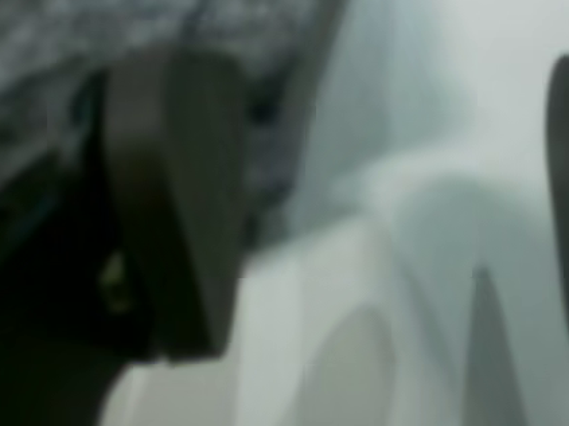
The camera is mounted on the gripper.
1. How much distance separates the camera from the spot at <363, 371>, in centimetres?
I'd estimate 16.4 cm.
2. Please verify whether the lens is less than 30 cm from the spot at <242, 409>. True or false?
true
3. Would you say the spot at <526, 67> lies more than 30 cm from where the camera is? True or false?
false
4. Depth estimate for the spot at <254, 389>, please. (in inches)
Somewhere near 6.6 in.
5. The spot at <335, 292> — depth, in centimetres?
Somewhere near 16.6 cm.
